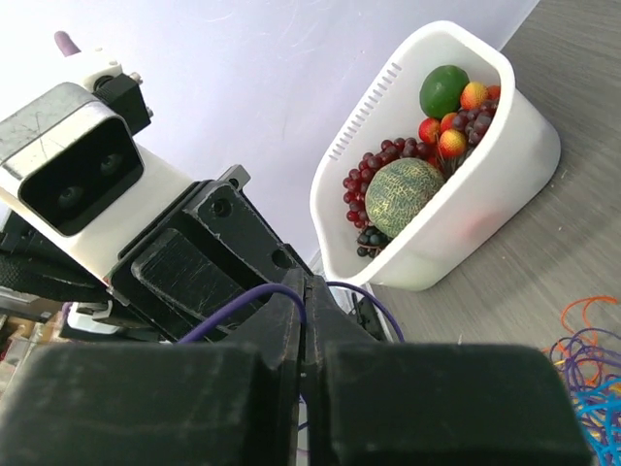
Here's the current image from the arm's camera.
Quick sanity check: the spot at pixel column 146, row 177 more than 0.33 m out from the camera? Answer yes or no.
no
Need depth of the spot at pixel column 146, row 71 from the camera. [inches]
22.6 in
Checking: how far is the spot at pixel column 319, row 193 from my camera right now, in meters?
0.658 m
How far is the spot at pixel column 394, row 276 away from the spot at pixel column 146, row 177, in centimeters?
38.3 cm
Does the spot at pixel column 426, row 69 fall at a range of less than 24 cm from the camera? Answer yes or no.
no
